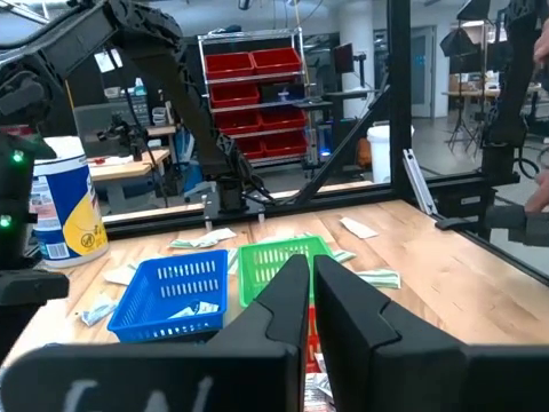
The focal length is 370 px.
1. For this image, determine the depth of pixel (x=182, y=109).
Roughly 60.7 cm.
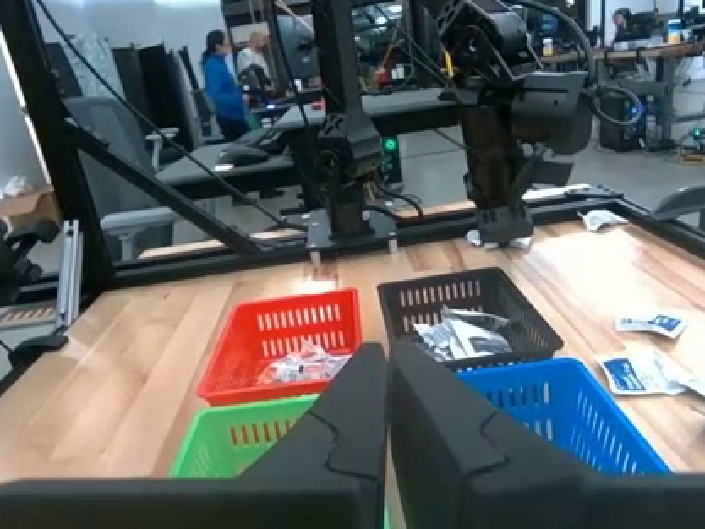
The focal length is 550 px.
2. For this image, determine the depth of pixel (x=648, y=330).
Roughly 46.2 cm.
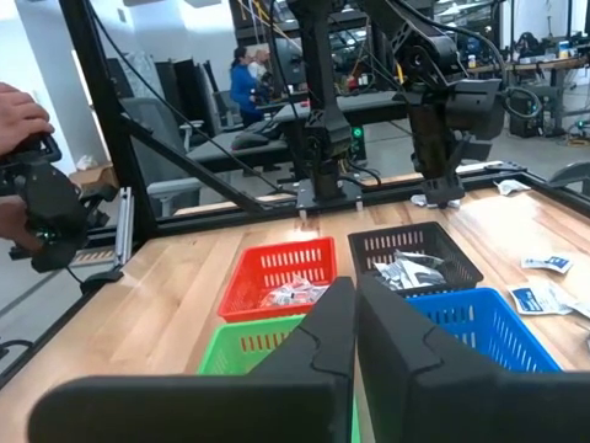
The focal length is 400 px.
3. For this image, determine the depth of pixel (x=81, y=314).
Roughly 54.5 cm.
